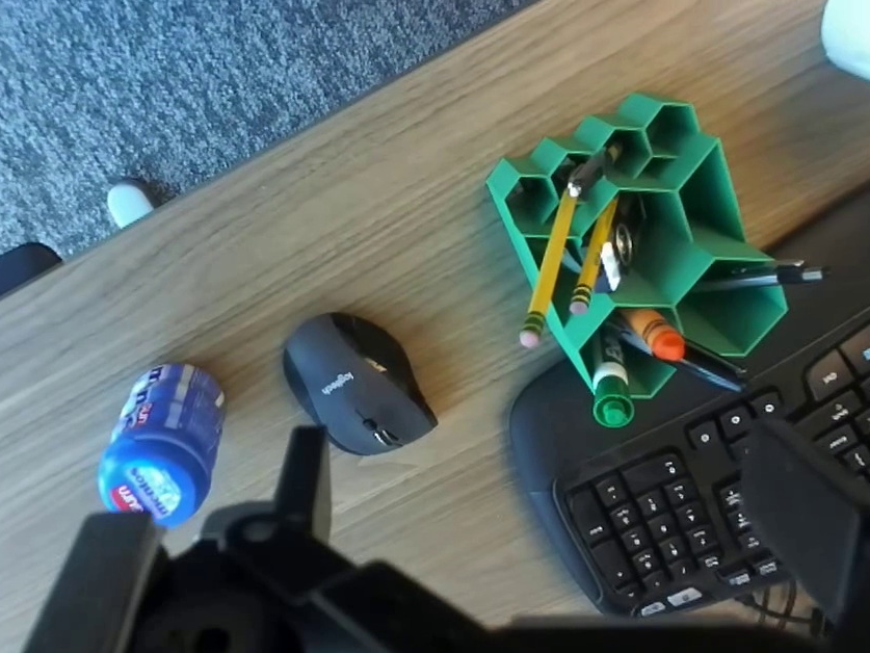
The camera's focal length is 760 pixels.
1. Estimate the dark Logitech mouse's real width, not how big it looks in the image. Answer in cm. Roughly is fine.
7
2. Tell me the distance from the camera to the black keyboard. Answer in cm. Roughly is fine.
49
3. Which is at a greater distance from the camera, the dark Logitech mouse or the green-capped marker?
dark Logitech mouse
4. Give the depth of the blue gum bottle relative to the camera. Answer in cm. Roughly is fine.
38
